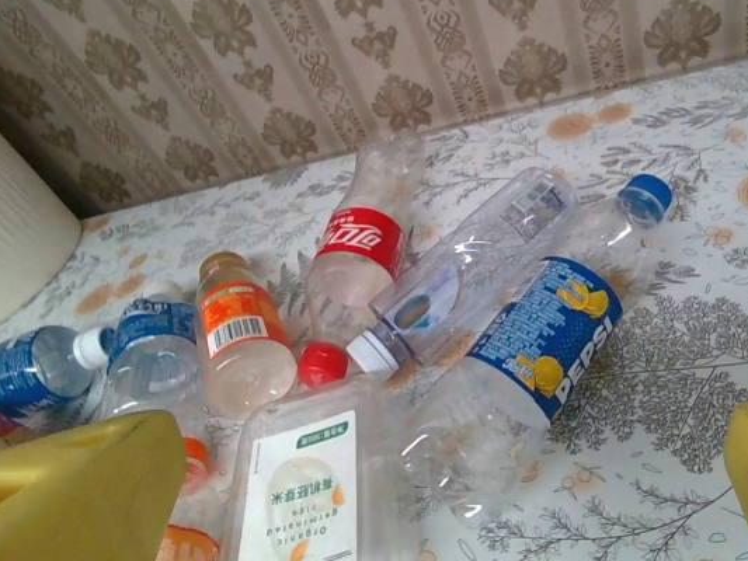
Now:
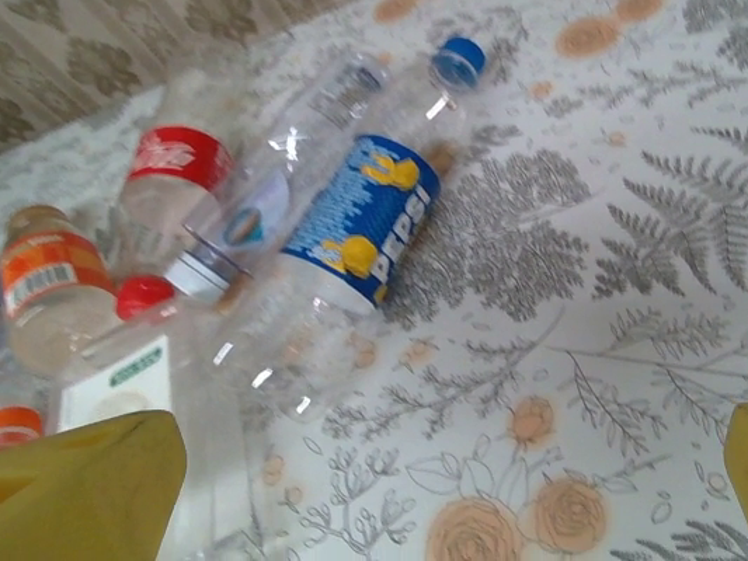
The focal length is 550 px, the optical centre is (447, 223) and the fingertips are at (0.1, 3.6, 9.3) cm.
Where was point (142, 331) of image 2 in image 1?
[331, 401]
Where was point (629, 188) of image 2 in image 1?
out of view
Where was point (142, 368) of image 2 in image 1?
[328, 437]
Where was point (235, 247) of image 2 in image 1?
[405, 330]
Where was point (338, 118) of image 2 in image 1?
[525, 231]
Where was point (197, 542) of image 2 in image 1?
out of view
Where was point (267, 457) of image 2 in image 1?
[420, 551]
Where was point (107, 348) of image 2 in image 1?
[295, 409]
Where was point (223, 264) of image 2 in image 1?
[400, 347]
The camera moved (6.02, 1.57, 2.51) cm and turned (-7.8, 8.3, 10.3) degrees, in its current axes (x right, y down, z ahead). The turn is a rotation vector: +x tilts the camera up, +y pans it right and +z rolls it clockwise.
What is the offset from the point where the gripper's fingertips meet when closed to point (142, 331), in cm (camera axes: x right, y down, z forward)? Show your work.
In image 1: (331, 401)
Lens distortion: small
Corrected for the turn = (331, 401) rotated by (7.8, -8.3, -10.3) degrees = (279, 351)
Disparity in x = 279 - 142 = 137 px
Pixels from centre = 279 - 447 = -168 px
Depth = (focal length * move right - pixels from centre * move ahead) / disparity = (550 * 6.02 - (-168) * 2.51) / 137 = (3311 - (-421.68)) / 137 = 3732.68 / 137 = 27.2 cm
Right of the camera ~ -15.3 cm
Down from the camera ~ 5.4 cm
Offset = (right, down, depth) - fingertips = (-15.3, 5.4, 27.2) - (0.1, 3.6, 9.3) = (-15.4, 1.8, 17.9) cm
If I closed now, would that point be between the fingertips? no
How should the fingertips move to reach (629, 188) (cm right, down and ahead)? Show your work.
In image 1: out of view, so can't triangulate
Depth by eye ~ 28.6 cm
Right of the camera = (x - centre x) * depth / focal length = (629 - 447) * 28.6 / 550 = 9.5 cm
Down from the camera = (y - centre y) * depth / focal length = (188 - 223) * 28.6 / 550 = -1.8 cm
Offset = (right, down, depth) - fingertips = (9.5, -1.8, 28.6) - (0.1, 3.6, 9.3) = (9.4, -5.4, 19.3) cm
If I closed now, would that point be between the fingertips? no
